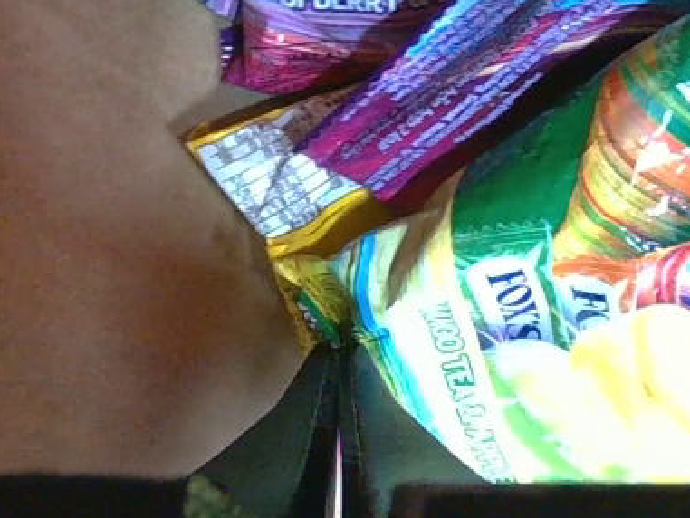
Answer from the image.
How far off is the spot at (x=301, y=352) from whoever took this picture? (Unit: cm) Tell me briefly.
From the viewpoint of this photo, the spot at (x=301, y=352) is 15.0 cm away.
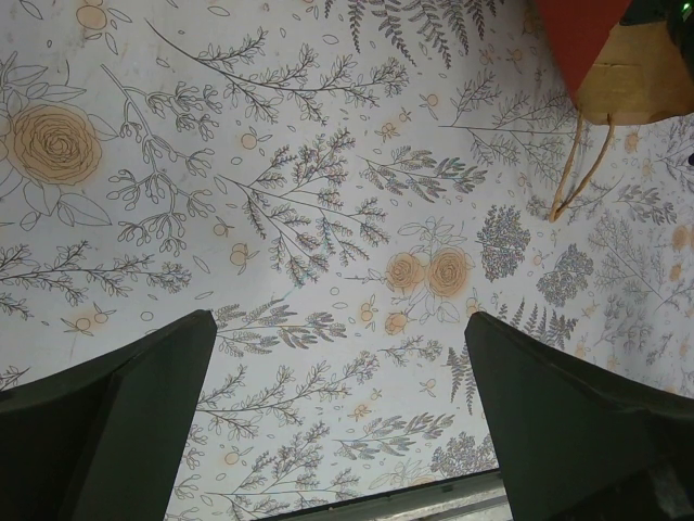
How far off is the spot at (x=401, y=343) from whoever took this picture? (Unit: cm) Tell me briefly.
From the viewpoint of this photo, the spot at (x=401, y=343) is 31.9 cm away.
